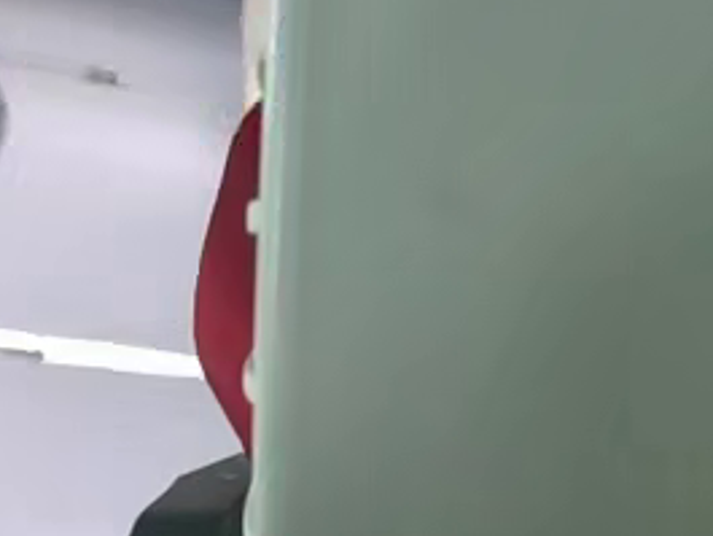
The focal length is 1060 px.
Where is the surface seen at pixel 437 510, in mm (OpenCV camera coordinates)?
(4, 13, 56)

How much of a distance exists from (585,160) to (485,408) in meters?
0.01

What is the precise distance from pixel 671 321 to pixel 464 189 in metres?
0.01

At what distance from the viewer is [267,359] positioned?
0.187ft

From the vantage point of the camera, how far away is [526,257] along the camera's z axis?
5.7 centimetres

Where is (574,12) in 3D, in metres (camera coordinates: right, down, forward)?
(0.012, -0.014, 0.059)

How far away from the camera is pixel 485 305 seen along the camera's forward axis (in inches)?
2.22

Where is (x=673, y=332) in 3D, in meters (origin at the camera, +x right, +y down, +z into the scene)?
(0.017, 0.003, 0.056)

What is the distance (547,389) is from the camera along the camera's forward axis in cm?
5.6

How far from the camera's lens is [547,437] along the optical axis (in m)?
0.06

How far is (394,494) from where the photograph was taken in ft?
0.18

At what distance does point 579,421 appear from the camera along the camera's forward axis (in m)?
0.06

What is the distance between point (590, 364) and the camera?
0.184 ft

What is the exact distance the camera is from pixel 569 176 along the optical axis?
0.06m
